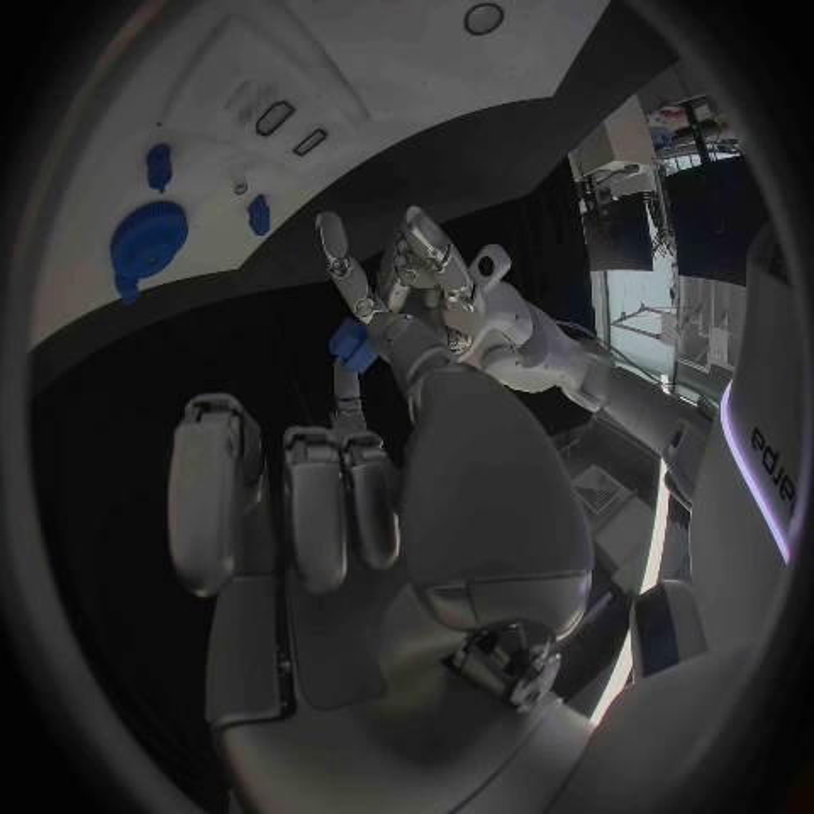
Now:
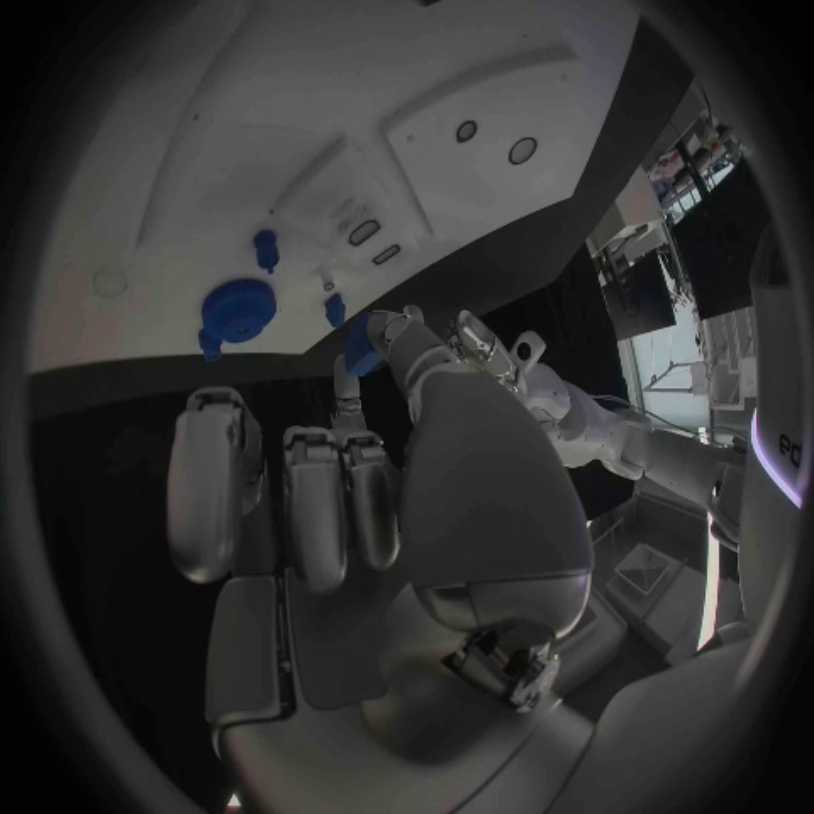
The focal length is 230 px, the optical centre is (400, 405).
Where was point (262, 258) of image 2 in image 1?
[153, 177]
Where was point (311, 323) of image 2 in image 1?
[232, 234]
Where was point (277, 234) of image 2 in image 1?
[170, 147]
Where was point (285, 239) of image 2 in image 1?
[180, 149]
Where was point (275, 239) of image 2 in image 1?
[169, 153]
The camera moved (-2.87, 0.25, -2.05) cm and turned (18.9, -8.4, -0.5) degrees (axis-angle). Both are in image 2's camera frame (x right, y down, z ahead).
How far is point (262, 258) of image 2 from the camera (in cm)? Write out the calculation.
Match in image 1: (153, 177)
Lens distortion: too large to triangulate
Depth by eye ≈ 10.9 cm
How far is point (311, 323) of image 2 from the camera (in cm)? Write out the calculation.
Match in image 1: (232, 234)
Lens distortion: too large to triangulate
Depth by eye ≈ 24.8 cm
